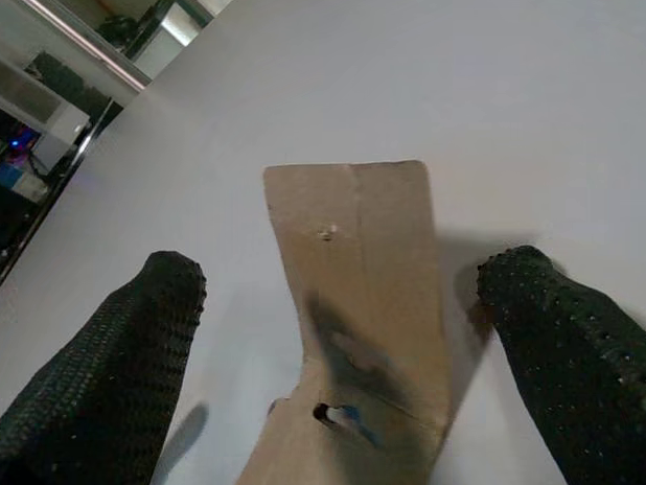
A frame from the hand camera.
Prompt: From this vantage point, how far off is the cardboard at 361,261?
a) 9.8 centimetres
b) 14.9 centimetres
c) 6.4 centimetres
Response: a) 9.8 centimetres

Prompt: How far does the camera sit from point 388,375?
a) 10.7 centimetres
b) 5.2 centimetres
Response: a) 10.7 centimetres

Prompt: Could you check if point 297,255 is closer to the camera than 5 centimetres?
a) Yes
b) No
Response: b) No

Prompt: How far is point 414,220 from me, looking through this camera?
a) 17.6 centimetres
b) 8.9 centimetres
c) 4.5 centimetres
Response: b) 8.9 centimetres

Prompt: Estimate depth: point 166,353.
a) 4.3 centimetres
b) 7.7 centimetres
Response: b) 7.7 centimetres

Prompt: Now find how far point 166,353 is from the cardboard at 361,261.
a) 1.8 centimetres
b) 2.9 centimetres
c) 1.1 centimetres
d) 4.5 centimetres
Response: d) 4.5 centimetres

Prompt: nearer the camera? point 363,402 or point 589,452
a) point 363,402
b) point 589,452
Response: b) point 589,452

